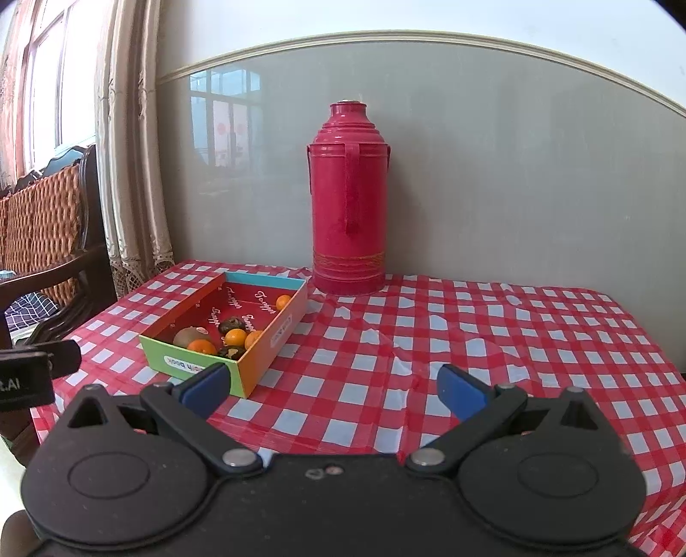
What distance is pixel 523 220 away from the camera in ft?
1.934

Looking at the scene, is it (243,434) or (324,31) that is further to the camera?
(324,31)

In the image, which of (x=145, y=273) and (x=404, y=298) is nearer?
(x=404, y=298)

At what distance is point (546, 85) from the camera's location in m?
0.456

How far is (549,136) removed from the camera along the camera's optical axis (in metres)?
0.501

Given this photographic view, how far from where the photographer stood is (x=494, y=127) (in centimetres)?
53.4

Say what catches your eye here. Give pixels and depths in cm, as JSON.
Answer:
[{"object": "shallow cardboard box", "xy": [262, 351], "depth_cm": 38.2}, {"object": "table", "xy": [493, 343], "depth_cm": 42.7}, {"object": "tall red thermos", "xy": [350, 202], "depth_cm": 51.3}, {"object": "dark fruit", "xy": [232, 322], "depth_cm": 46.1}, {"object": "brown kiwi", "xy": [189, 335], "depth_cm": 39.6}]

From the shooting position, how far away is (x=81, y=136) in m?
0.920

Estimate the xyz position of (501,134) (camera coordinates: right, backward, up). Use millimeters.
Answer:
(343, -535, 322)

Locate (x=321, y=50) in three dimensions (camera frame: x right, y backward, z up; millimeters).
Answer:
(-28, -555, 529)

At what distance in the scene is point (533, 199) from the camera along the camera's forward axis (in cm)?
56.6

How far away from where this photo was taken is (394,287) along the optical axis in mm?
627

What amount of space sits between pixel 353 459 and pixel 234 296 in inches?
21.78

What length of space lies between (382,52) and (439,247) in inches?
17.71

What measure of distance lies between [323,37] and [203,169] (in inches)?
17.57

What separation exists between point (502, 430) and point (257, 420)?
303 millimetres

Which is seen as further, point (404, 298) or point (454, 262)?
point (454, 262)

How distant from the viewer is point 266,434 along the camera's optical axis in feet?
0.999
